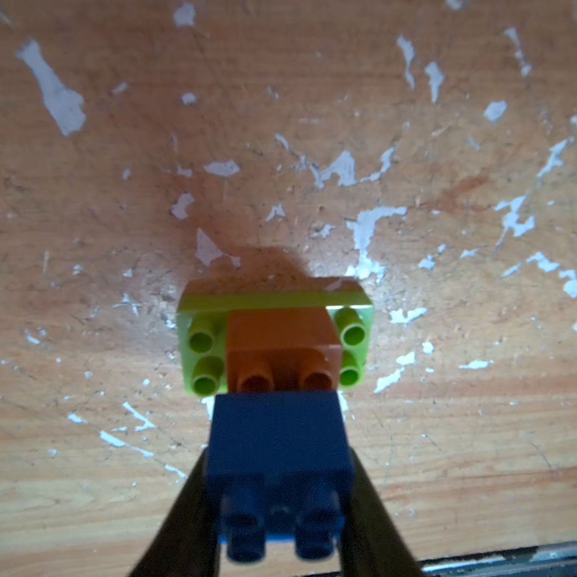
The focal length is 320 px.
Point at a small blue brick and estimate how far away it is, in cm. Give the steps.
Pixel: (277, 461)
Endpoints: (205, 478), (353, 474)
Size in pixels = √((353 - 205)² + (478 - 474)²) = 148 px
Physical size ≈ 3.0 cm
Depth = focal length × physical size / size in pixels = 320 × 3.0 / 148 = 6.5 cm
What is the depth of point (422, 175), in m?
0.099
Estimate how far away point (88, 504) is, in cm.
14.2
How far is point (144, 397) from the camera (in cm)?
12.2
